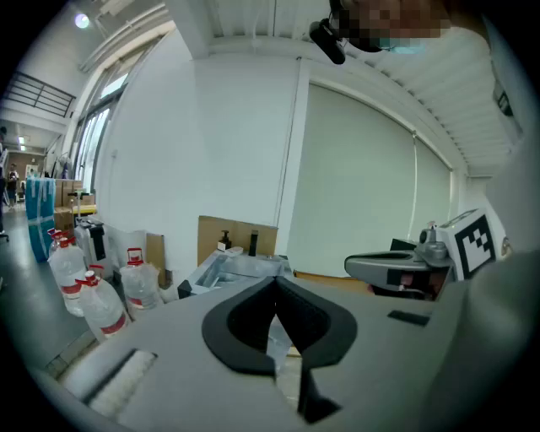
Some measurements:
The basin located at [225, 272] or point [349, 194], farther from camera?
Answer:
The farther one is point [349, 194].
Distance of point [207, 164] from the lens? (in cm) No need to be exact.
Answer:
I'd say 88 centimetres.
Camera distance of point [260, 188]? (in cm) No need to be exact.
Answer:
The camera is 91 centimetres from point [260, 188].
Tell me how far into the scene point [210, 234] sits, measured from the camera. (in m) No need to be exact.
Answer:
0.91 metres.
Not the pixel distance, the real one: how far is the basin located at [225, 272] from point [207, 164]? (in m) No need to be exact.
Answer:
Best guess: 0.80 metres.
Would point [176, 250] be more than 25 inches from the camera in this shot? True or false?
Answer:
True.
